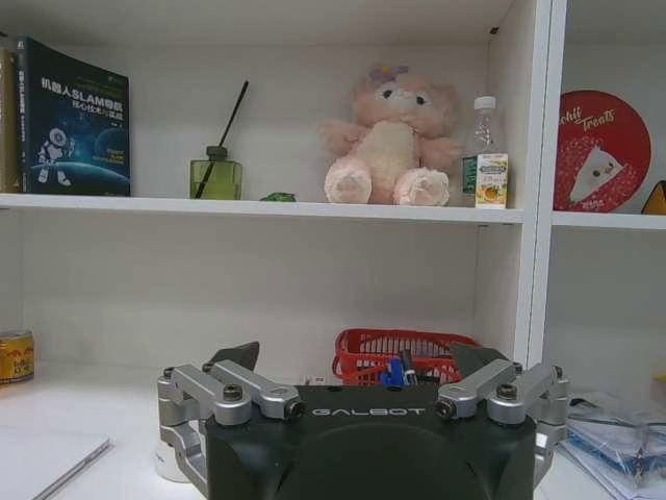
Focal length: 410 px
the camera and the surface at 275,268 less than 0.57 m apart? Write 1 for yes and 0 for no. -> 0
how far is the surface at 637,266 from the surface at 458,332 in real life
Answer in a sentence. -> I get 0.355 m.
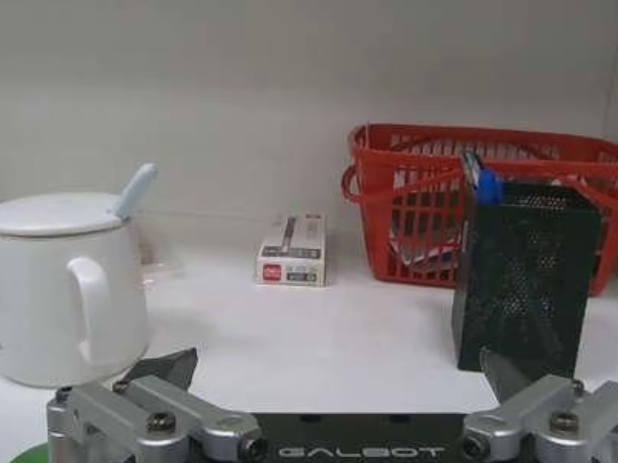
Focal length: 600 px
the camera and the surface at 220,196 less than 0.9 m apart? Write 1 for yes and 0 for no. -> 1
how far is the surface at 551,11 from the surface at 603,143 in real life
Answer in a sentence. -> I get 0.140 m.
